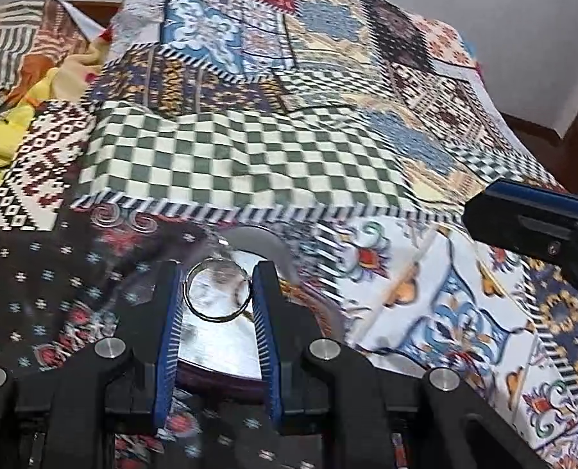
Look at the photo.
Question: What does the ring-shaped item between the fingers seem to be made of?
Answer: Shiny metal, it seems.

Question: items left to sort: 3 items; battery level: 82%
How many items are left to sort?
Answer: 3 items

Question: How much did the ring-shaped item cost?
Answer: I can't tell from the photo.

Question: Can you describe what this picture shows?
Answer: A black and blue gripper holds a ring-shaped item above a small container on a bed covered with a patchwork-patterned fabric.

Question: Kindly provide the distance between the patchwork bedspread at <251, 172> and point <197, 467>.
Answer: 0.205 meters

